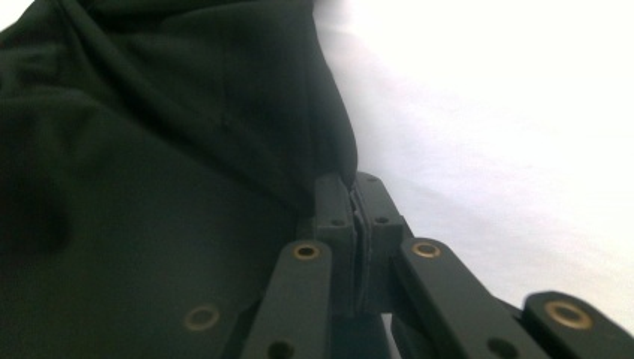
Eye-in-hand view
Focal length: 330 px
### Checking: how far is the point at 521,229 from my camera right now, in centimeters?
11.2 cm

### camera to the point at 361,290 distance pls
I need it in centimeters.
8.0 cm

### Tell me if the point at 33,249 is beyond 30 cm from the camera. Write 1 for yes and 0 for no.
0

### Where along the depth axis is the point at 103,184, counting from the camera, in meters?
0.135 m

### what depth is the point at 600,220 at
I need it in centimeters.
11.0 cm

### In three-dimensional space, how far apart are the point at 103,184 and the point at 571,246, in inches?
7.0 in

